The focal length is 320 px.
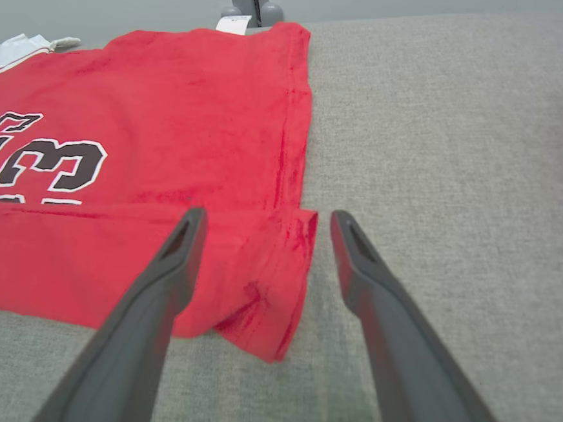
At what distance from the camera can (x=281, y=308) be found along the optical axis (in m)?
0.145

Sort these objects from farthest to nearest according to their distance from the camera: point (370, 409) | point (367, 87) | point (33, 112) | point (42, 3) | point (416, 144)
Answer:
1. point (42, 3)
2. point (33, 112)
3. point (367, 87)
4. point (416, 144)
5. point (370, 409)

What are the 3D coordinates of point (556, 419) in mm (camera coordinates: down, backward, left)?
(83, -124, -109)

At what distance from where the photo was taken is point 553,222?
161 millimetres

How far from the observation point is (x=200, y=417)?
0.134 meters

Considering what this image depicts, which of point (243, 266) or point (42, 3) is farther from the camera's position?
point (42, 3)

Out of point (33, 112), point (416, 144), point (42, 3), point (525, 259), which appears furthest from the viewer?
point (42, 3)

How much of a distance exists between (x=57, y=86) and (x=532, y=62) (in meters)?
0.384

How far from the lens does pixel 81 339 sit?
0.500 ft

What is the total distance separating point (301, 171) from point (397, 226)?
0.060 m

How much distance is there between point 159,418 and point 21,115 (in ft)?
0.864

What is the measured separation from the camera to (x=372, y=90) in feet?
0.729

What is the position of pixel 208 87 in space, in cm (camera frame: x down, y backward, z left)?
(-9.3, -23.3, 5.5)

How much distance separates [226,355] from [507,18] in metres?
0.337

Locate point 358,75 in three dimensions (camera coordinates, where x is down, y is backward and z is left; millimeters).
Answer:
(-102, -233, -57)

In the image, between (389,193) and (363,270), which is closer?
(363,270)

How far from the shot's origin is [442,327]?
0.143 metres

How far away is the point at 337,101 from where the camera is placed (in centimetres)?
21.9

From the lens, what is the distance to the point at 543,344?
0.136m

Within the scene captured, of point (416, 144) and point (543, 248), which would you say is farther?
point (416, 144)

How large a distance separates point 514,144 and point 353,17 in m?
0.454

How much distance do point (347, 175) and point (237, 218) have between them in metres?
0.068

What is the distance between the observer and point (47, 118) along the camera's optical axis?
9.47 inches
